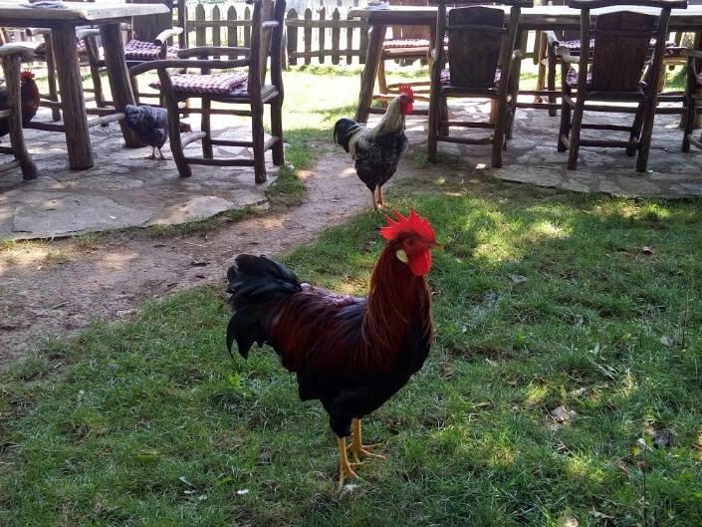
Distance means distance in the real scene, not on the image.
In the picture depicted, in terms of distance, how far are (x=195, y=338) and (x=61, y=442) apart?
920mm

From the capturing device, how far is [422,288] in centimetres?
221

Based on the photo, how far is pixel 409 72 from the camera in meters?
11.9

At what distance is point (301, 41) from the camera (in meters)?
14.5

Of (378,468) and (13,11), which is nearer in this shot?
(378,468)

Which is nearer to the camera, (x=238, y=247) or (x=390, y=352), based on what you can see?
(x=390, y=352)

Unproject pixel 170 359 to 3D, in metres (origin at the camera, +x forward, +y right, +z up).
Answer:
(3.30, -0.92, -0.49)

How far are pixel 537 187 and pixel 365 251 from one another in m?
2.14

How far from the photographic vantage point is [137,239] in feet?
15.8

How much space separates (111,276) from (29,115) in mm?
3256

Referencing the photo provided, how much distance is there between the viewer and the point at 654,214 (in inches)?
203

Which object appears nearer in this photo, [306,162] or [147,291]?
[147,291]

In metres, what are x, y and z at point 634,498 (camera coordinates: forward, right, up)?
(2.39, 1.04, -0.86)

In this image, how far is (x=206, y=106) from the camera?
19.7ft

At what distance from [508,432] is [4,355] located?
254 cm

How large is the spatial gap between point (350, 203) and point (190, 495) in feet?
11.6

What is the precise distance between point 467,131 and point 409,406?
5626mm

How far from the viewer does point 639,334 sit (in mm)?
3460

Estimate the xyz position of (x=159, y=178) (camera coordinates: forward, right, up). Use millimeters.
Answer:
(6038, -1777, 787)

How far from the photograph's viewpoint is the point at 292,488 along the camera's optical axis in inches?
99.9

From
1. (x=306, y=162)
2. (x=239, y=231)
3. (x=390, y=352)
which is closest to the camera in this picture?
(x=390, y=352)

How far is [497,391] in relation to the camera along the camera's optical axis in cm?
309

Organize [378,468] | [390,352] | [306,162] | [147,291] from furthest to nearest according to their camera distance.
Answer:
[306,162] > [147,291] > [378,468] > [390,352]
